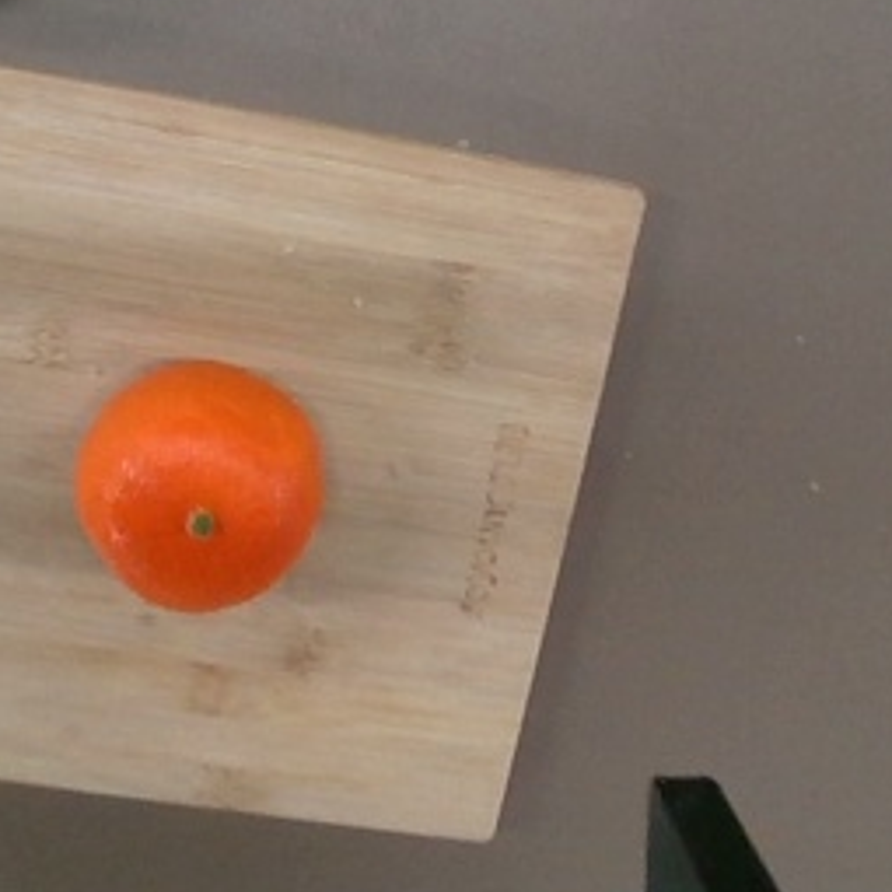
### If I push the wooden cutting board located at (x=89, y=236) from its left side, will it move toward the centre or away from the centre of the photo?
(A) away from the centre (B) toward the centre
B

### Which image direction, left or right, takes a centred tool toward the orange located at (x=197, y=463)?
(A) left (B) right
A

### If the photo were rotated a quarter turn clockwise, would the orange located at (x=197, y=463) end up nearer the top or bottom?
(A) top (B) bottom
A

